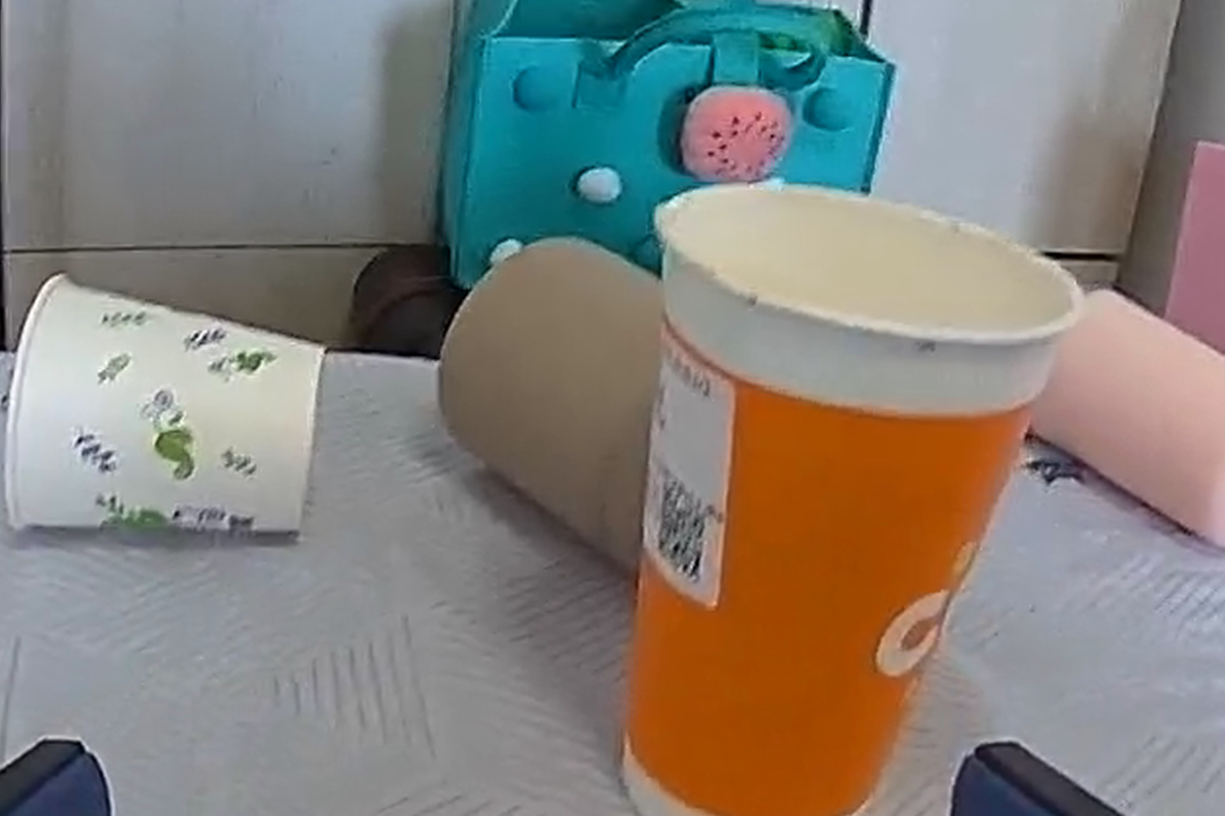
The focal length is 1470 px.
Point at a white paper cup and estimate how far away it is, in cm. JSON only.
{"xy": [143, 417], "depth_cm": 37.6}
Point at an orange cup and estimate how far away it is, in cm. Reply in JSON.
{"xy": [862, 355], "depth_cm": 25.3}
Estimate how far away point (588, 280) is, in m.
0.430
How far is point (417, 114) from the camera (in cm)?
112.6
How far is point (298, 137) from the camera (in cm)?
111.1
